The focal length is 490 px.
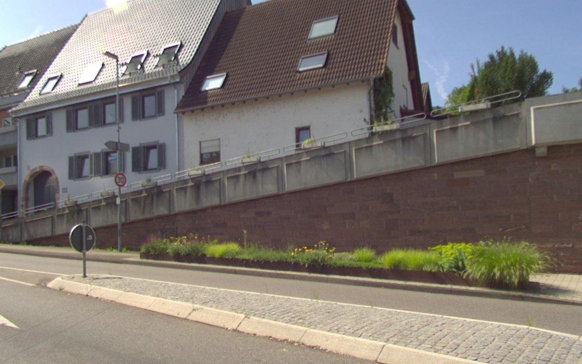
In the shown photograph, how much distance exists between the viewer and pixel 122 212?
2035 centimetres

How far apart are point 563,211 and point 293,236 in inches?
315

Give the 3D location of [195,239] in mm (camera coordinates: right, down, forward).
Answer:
(-3285, 1928, 16492)

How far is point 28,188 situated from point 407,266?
2669 cm

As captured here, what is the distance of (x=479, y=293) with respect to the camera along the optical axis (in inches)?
411

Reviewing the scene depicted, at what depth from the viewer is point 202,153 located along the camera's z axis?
24443mm

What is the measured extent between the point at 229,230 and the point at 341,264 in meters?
6.46

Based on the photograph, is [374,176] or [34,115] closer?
[374,176]

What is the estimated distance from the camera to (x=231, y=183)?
1799 cm

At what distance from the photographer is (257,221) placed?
17.6 metres

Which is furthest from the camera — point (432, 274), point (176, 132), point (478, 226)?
point (176, 132)

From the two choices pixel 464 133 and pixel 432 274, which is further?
pixel 464 133

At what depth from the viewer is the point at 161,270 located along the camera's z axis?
14191 millimetres

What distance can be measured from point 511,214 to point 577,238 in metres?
1.61

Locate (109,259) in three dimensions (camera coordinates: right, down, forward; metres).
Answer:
(-6.55, 2.71, 16.99)

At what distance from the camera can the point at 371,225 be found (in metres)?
15.6

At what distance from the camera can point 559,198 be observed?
13303 mm

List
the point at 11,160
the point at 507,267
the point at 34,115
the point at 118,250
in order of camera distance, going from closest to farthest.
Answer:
the point at 507,267
the point at 118,250
the point at 34,115
the point at 11,160

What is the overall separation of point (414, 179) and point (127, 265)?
9613mm

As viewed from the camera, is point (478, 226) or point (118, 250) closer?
point (478, 226)

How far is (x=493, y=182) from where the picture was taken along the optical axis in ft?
46.1

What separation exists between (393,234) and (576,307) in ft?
21.7

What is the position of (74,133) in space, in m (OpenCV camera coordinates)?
(-12.90, -2.80, 28.37)
